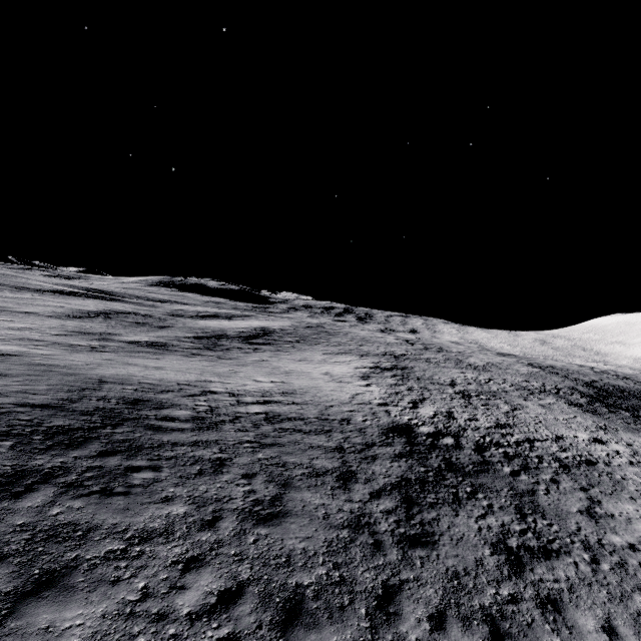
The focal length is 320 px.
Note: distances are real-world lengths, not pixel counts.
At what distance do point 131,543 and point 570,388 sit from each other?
47.2 meters

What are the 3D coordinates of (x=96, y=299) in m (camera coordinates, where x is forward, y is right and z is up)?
(54.12, -37.80, 3.47)

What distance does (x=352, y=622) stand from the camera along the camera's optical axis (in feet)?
19.5

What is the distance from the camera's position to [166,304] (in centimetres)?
6744

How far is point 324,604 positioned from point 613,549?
32.6 ft

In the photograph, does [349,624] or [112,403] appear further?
[112,403]

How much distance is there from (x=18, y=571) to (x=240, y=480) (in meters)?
5.06

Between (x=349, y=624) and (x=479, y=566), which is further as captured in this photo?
(x=479, y=566)

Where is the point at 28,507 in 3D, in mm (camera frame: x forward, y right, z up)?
(6648, -6056, -3875)

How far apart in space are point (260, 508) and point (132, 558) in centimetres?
314

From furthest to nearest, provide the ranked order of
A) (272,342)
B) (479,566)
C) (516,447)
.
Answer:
(272,342) → (516,447) → (479,566)

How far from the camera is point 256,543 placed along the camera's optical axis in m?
7.23

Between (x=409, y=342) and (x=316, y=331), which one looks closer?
(x=316, y=331)

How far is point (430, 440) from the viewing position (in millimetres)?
16344

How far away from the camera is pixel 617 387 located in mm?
44344

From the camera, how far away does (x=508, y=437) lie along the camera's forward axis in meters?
18.7

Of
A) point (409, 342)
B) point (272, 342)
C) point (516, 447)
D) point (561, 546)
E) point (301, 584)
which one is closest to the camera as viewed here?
point (301, 584)

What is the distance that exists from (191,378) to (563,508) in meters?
18.5

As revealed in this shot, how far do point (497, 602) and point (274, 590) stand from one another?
508cm

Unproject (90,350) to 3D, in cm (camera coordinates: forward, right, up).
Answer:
(2036, -1460, -188)

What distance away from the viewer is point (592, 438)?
20938 millimetres

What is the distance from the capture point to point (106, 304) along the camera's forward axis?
47.4m

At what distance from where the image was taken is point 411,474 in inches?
489
